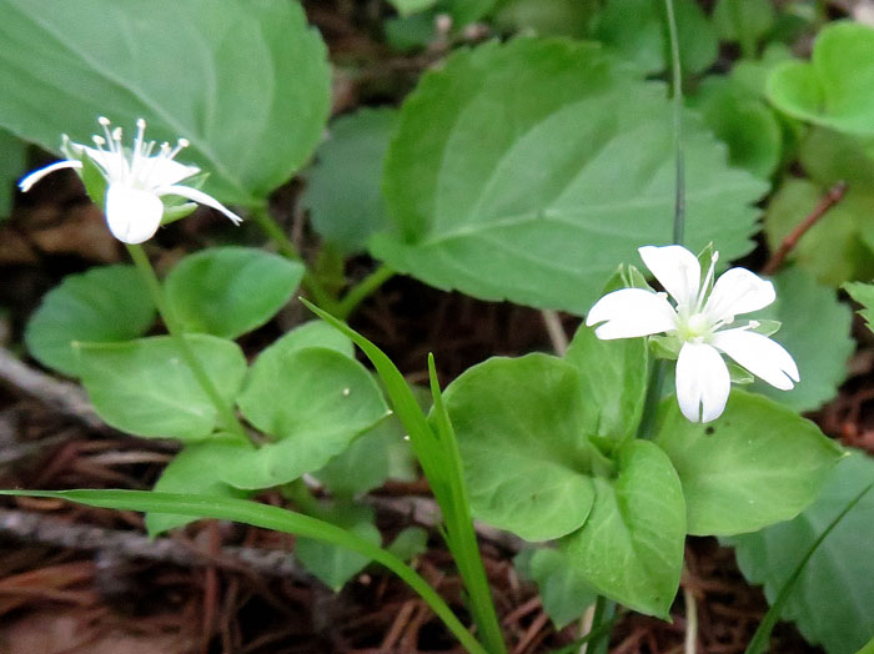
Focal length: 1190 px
Can you tell how far the leaf pair at <618, 477> is from the camera? ~10.4 cm
What's the distance from my viewpoint to pixel <521, 175>? ~14.1 cm
What's the additional depth of the dry stick at <804, 227> compared with the green stem at <182, 342>? ~3.6 cm
How much is the distance from the green leaf at <547, 177> to the leaf pair at <618, 477>? ~4.8 cm
From the dry stick at <804, 227>, how far is the white petal at <632, 313>? ~5.8 cm
Work out whether the green leaf at <547, 177> or the white petal at <632, 313> is the more distant one. The green leaf
camera distance: pixel <825, 298> less than pixel <584, 367>? No
